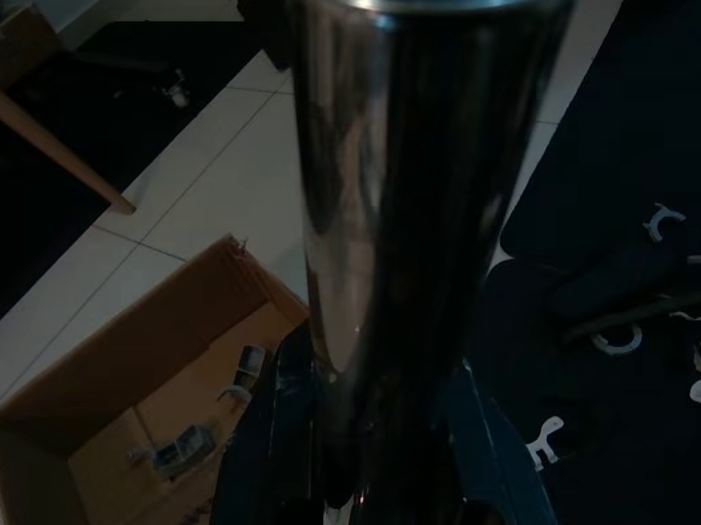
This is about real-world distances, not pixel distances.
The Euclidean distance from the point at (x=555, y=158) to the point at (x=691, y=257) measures 26.5cm.
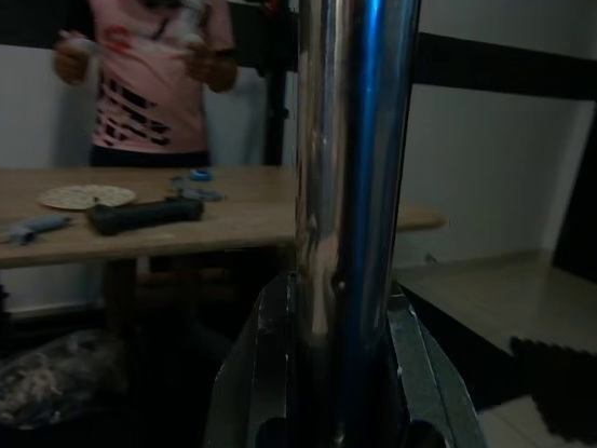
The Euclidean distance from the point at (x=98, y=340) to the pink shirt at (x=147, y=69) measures 74.3cm.
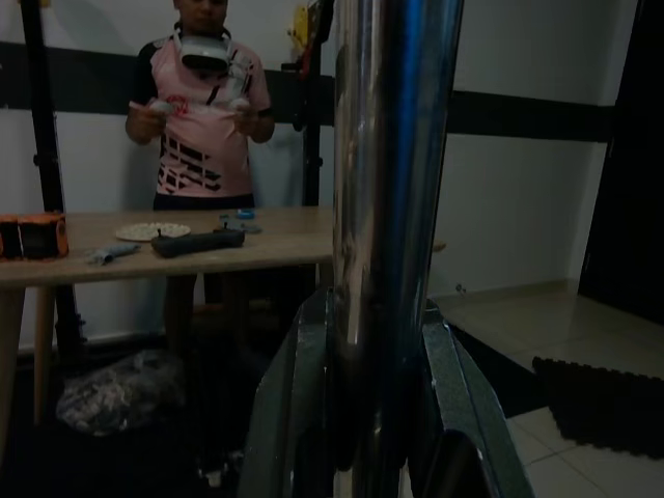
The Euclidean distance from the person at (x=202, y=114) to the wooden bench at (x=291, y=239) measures 52.2cm.
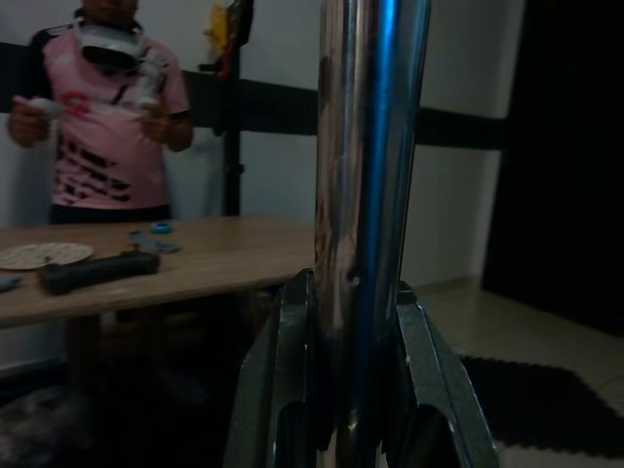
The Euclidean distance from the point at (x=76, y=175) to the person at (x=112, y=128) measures 15.6cm.
